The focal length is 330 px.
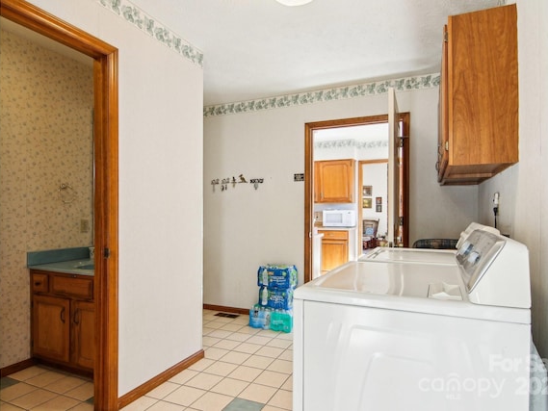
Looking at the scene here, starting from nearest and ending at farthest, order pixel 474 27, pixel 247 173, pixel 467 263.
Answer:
1. pixel 467 263
2. pixel 474 27
3. pixel 247 173

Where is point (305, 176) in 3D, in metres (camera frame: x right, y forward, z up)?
(0.34, 3.56, 0.31)

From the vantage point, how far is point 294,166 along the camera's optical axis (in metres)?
3.63

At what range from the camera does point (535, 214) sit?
108cm

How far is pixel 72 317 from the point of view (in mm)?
2385

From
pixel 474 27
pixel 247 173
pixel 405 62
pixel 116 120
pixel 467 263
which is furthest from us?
pixel 247 173

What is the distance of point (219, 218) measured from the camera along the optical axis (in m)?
4.01

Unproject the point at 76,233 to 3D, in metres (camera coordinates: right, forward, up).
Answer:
(-1.74, 2.95, -0.25)

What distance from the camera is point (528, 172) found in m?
1.17

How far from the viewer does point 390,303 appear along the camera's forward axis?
0.87 m

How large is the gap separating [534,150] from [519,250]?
0.51m

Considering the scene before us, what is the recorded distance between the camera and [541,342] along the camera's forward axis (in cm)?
104

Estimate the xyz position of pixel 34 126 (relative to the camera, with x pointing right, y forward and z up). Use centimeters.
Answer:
(-187, 262, 62)

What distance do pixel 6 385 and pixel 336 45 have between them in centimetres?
335

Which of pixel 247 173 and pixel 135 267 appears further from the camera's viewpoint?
pixel 247 173

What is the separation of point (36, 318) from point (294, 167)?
263 centimetres

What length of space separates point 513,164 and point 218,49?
219cm

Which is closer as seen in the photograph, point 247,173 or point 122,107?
point 122,107

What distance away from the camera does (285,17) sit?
7.06 feet

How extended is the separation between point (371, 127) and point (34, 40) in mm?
4236

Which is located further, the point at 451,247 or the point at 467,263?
the point at 451,247

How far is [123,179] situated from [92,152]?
1.30 m

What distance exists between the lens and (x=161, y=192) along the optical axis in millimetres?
2287
